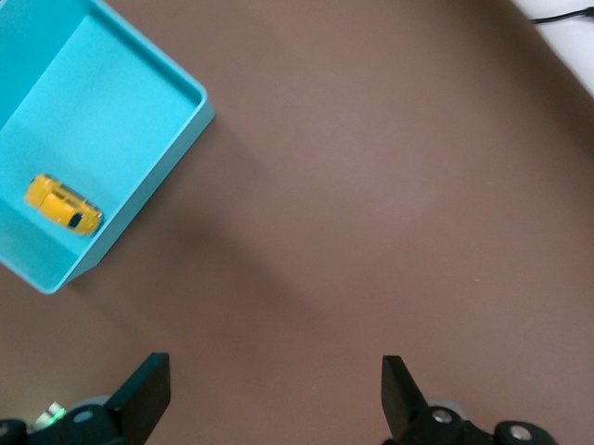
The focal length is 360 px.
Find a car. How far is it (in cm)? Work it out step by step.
Position in the image: (63, 205)
Opposite edges: (52, 222), (73, 192)
Apparent size = √((73 - 52)² + (222 - 192)²) = 37 px
Actual size ≈ 5.0 cm
Distance = focal length · actual size / apparent size = 360 · 5.0 / 37 = 48.6 cm
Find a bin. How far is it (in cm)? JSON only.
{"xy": [94, 111], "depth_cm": 50.8}
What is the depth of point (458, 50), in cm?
50.1
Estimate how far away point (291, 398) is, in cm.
57.0
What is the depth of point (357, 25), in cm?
49.5
